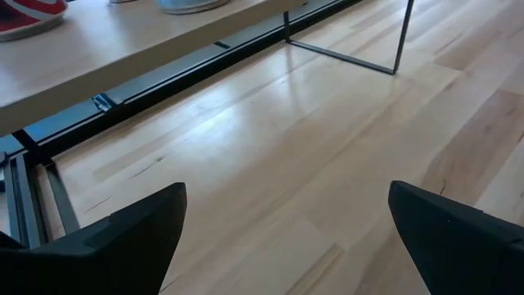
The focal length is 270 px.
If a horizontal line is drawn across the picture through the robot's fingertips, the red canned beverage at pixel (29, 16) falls above it.
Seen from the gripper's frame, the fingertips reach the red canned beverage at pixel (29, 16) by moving 16.7 centimeters left, 7.9 centimeters up and 9.8 centimeters forward.
